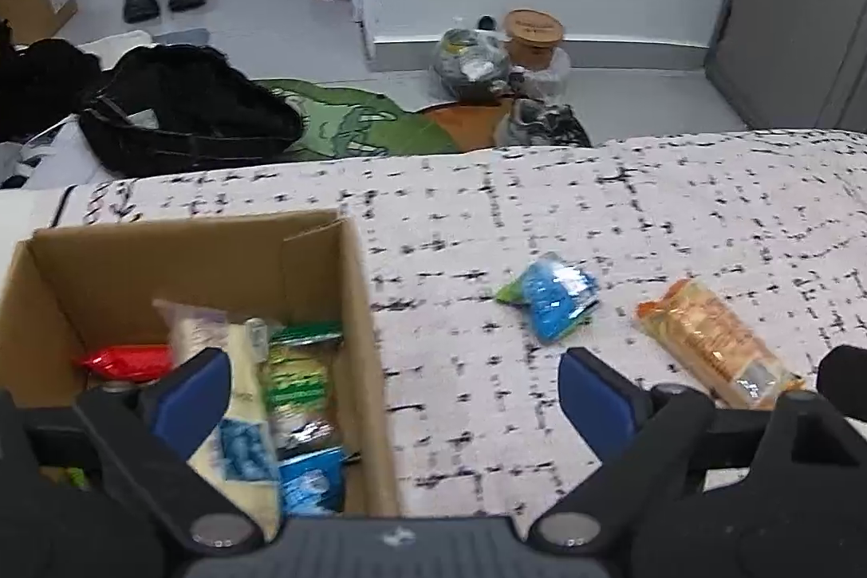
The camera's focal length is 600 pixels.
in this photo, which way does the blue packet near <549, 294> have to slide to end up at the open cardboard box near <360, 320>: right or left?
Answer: left
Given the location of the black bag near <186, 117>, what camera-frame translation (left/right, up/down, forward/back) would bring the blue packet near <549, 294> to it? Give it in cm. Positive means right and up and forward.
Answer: -42.9, 20.4, 61.2
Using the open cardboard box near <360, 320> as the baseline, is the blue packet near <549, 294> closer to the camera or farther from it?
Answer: farther
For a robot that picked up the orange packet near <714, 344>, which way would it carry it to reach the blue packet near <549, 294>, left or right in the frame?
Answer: left
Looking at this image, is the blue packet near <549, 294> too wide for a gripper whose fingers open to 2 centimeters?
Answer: Yes
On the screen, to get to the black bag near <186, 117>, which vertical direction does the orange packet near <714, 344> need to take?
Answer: up
